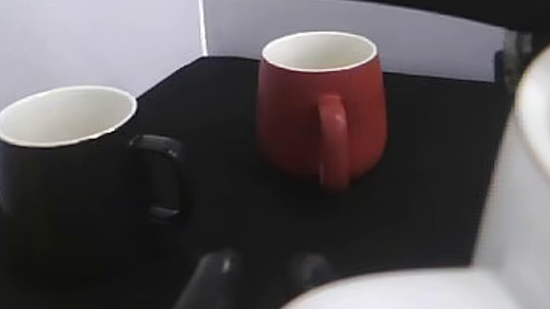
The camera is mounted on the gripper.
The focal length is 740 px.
> Where along the depth axis is the rounded terracotta mug near (x=321, y=119), counting from the camera, in inches? Just the number.
18.1
> Verify: width of the rounded terracotta mug near (x=321, y=119) > 2in?
yes
